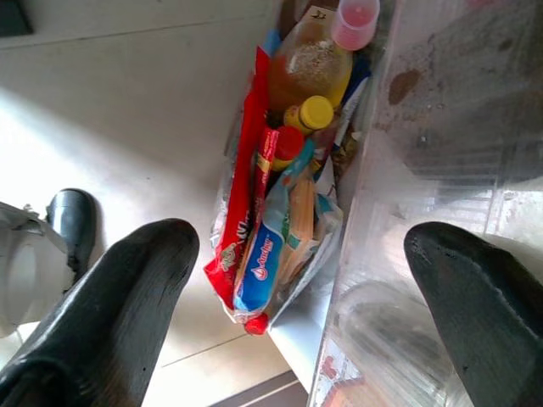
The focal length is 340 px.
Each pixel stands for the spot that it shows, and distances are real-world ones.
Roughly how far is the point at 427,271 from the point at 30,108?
2.128 ft

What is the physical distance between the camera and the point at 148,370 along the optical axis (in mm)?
73

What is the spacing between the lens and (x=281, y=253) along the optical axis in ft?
1.08

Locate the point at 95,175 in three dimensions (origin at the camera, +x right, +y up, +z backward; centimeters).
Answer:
(-30.5, 3.9, -58.1)

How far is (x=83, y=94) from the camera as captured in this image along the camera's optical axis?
561 mm

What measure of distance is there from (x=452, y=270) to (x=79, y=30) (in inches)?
25.96

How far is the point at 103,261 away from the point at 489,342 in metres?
0.08

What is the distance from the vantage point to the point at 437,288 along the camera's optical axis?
8.7 cm

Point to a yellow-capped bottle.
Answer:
[316, 113]

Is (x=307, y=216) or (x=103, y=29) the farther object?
(x=103, y=29)

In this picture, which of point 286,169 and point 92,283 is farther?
point 286,169

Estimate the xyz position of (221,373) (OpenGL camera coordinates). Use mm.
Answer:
(-108, -371, -710)

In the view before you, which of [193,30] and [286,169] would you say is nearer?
[286,169]

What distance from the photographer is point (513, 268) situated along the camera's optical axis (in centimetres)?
6.9

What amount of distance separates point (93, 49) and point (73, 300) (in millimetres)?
622

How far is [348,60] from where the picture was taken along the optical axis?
0.34 meters

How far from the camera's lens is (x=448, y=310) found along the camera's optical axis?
0.08m

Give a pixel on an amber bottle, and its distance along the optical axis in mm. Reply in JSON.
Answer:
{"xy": [307, 64], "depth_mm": 351}

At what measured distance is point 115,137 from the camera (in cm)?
58.2
